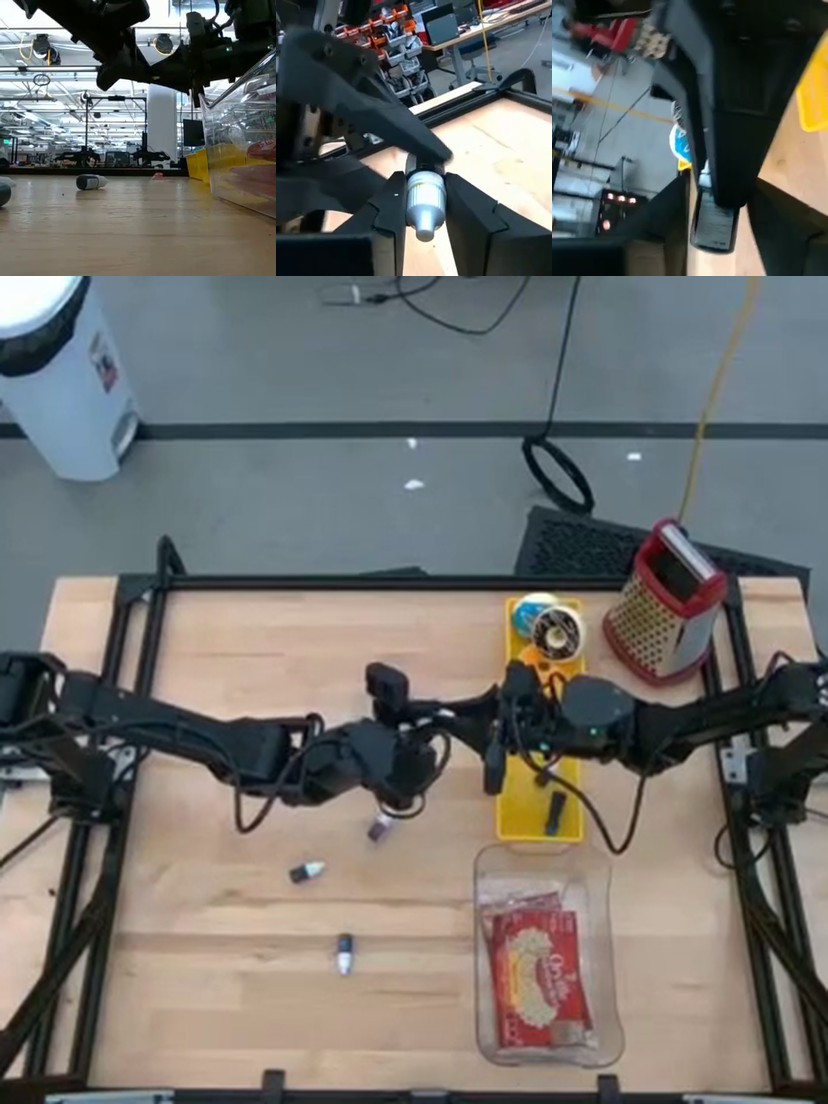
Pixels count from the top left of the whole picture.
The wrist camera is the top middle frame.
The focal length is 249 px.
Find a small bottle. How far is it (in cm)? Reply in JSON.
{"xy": [425, 201], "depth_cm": 9.1}
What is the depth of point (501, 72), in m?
2.991
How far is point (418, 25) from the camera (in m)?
2.110
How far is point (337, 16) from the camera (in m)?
0.126
